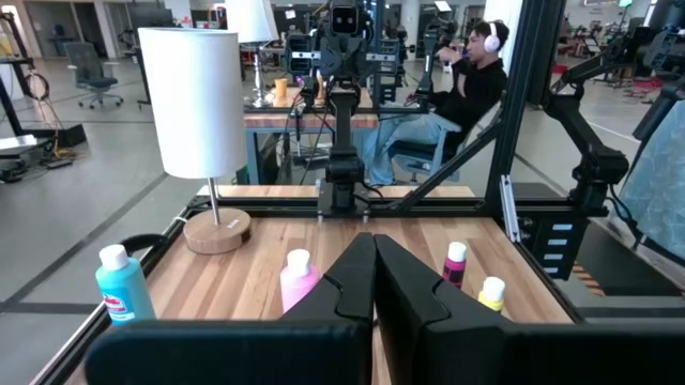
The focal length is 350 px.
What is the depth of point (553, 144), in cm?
370.1
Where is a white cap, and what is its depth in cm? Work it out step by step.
Position in the image: (298, 256)
Edges: (298, 249), (298, 276)
Size in the image = 276 − 249 = 27 px
Actual size ≈ 3.2 cm
Depth = focal length × actual size / size in the image = 350 × 3.2 / 27 = 41.5 cm
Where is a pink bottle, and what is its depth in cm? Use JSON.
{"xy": [301, 276], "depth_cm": 41.9}
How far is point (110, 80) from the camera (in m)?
5.137
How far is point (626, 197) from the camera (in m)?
2.279
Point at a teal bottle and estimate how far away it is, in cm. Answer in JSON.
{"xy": [120, 277], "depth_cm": 42.8}
